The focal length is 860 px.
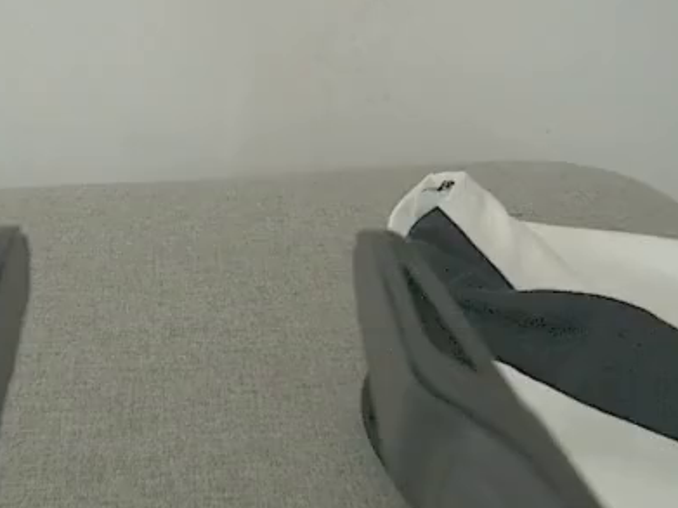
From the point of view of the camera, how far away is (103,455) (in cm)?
28.2

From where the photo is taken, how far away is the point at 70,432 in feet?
0.95

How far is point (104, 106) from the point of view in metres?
0.57

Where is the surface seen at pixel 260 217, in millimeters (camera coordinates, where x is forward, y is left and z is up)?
(425, 40, 18)

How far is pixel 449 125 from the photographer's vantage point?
2.052 feet

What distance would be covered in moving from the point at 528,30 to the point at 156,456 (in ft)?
1.38

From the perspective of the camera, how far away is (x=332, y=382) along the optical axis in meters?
0.32

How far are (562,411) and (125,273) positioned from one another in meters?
0.20

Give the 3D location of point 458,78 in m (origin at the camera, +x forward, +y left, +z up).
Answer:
(0.606, -0.080, 0.122)

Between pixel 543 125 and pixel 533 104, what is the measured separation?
19mm

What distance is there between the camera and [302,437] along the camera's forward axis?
299mm

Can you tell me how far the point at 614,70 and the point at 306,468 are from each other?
1.440 ft

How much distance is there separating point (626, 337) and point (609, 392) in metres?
0.02

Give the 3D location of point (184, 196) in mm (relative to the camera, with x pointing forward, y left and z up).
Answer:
(441, 81, 29)

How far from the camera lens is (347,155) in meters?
0.62

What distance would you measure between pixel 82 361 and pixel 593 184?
31.7cm

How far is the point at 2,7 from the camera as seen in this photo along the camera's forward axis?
20.33 inches

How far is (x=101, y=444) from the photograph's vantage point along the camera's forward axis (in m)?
0.29
